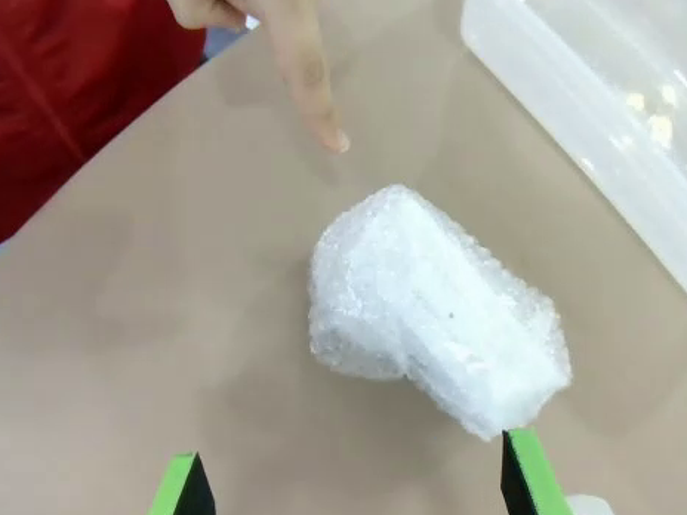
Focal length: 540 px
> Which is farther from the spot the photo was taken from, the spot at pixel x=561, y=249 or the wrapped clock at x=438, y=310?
The spot at pixel x=561, y=249.
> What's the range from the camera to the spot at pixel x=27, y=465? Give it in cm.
Roughly 30.6 cm.
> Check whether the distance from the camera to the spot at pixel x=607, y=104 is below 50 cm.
Yes.
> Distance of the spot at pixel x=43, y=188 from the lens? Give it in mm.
Roughly 438 mm.
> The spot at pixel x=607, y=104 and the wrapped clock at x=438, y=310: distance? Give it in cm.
Roughly 15.5 cm.
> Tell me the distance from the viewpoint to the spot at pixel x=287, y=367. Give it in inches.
Roughly 13.0 in.
